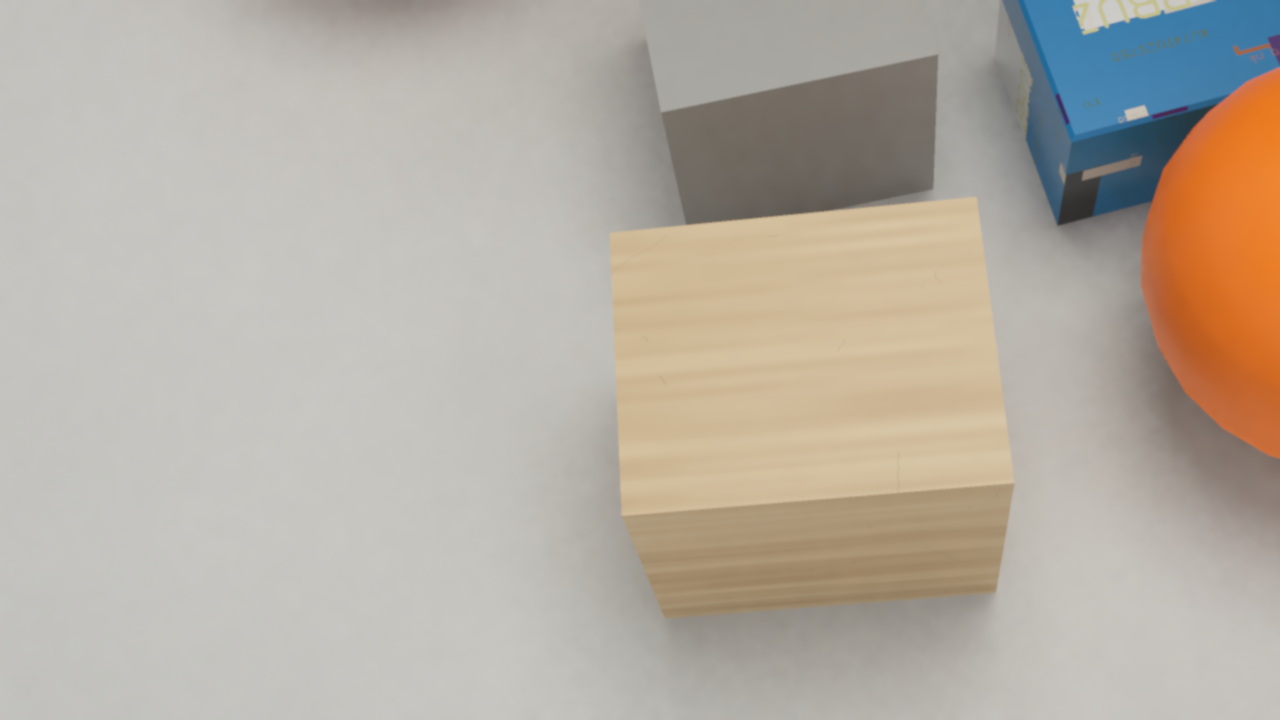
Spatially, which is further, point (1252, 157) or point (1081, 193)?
point (1081, 193)

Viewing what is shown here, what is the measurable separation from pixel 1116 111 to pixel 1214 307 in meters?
0.048

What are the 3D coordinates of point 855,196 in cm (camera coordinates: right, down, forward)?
(4.1, -3.1, 35.9)

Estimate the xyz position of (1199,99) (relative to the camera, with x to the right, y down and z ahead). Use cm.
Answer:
(9.6, -4.5, 32.5)

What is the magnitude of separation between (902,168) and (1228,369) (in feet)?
0.262

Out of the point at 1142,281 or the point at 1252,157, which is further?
the point at 1142,281

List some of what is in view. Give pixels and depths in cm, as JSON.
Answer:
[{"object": "block", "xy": [811, 409], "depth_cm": 28.6}]

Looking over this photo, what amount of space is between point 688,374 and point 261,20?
15.6 centimetres

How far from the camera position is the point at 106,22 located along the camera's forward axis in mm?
402

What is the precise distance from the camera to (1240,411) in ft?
0.989

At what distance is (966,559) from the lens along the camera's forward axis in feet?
1.020

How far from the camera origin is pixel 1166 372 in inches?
13.45

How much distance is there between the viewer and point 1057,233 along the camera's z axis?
13.98 inches

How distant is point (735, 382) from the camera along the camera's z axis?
0.949ft

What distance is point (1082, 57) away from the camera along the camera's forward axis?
331mm

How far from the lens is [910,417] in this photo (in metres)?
0.283

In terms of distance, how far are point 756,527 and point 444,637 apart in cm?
7.5

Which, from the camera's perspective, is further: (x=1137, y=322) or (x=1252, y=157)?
(x=1137, y=322)
